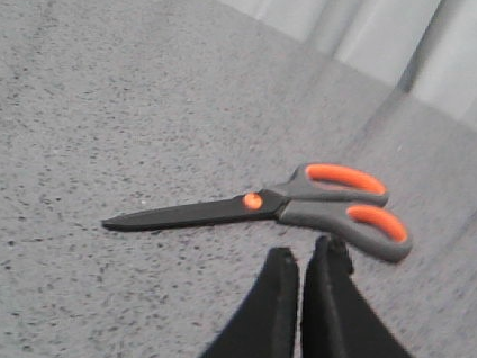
(1) Is 100 mm more than the distance from the fingertips to the whole scissors @ (x=282, y=209)? Return a boolean.
Solution: False
